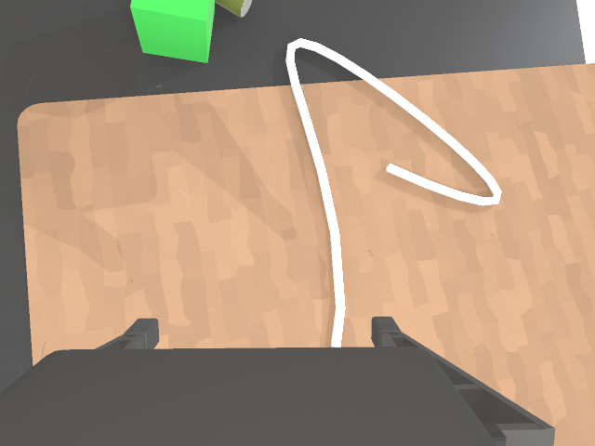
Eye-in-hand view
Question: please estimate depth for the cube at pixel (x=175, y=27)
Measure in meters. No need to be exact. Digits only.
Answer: 0.20

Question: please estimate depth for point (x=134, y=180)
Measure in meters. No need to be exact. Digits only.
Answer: 0.20

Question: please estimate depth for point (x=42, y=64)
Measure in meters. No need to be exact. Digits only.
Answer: 0.21

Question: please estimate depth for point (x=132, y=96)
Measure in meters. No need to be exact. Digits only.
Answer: 0.21

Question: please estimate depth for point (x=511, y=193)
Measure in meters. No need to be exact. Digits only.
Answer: 0.24

